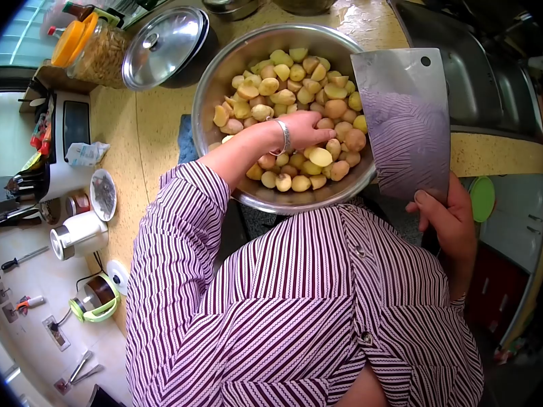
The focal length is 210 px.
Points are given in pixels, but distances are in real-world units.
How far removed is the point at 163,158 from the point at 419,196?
0.547 meters

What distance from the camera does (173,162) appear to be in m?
0.480

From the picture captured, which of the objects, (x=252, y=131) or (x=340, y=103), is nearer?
(x=252, y=131)

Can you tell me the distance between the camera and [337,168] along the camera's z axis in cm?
33.5

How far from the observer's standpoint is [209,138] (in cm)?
35.9

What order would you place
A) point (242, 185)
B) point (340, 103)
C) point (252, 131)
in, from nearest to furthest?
point (252, 131) < point (340, 103) < point (242, 185)

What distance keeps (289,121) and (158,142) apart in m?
0.375

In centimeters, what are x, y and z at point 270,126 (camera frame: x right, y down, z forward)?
(-0.1, -11.2, 28.8)

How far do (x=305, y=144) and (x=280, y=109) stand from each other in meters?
0.118

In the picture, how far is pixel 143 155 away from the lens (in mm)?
495

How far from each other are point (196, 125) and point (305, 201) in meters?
0.240

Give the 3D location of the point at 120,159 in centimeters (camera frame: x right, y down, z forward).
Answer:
(-46.7, -13.6, 51.3)

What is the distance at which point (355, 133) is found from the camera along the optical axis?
0.319 m

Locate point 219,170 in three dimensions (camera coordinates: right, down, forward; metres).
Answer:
(-0.067, -0.043, 0.261)

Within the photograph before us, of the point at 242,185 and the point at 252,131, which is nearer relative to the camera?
the point at 252,131

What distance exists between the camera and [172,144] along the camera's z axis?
47.3 centimetres

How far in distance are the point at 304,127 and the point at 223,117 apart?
0.154 meters

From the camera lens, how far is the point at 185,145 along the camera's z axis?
17.79 inches

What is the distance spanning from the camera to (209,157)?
0.265 meters

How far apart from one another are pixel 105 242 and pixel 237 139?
69.1cm

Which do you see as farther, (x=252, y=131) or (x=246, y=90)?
(x=246, y=90)

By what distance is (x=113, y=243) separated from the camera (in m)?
0.584

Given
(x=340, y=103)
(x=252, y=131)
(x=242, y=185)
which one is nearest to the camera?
(x=252, y=131)
